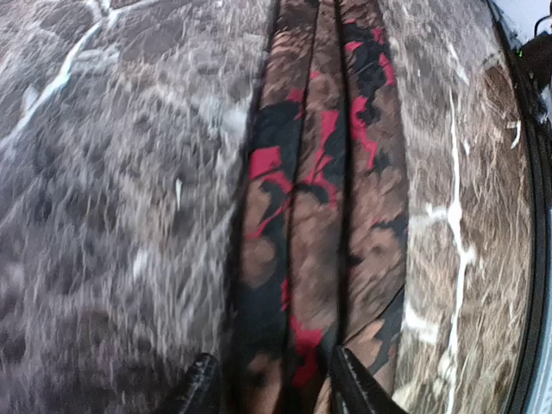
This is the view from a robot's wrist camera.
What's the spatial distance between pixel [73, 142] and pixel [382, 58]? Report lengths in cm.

15.8 centimetres.

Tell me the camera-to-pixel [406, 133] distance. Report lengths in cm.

15.1 centimetres.

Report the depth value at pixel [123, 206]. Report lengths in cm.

10.0 centimetres.

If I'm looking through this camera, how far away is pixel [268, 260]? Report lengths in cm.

10.6 centimetres.

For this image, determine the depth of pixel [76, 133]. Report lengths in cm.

9.9 centimetres.

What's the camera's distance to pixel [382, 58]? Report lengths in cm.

14.2 centimetres.

